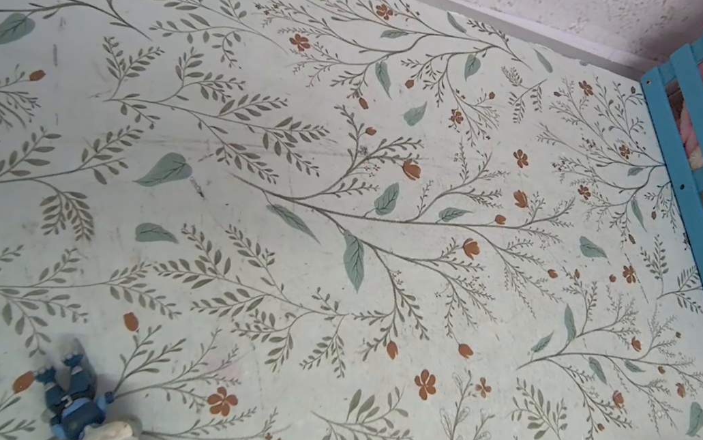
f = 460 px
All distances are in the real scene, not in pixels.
the spot at pixel [328, 226] ↔ the spot at pixel [281, 89] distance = 4.2 in
true distance the spot at pixel [607, 229] to the spot at pixel [599, 46] = 10.0 in
depth of the spot at pixel [599, 136] = 18.0 in
range to the spot at pixel [607, 229] = 16.3 in
distance from camera to the spot at pixel [71, 178] = 11.3 in
the spot at pixel [599, 46]/the spot at pixel [7, 143] closer to camera = the spot at pixel [7, 143]
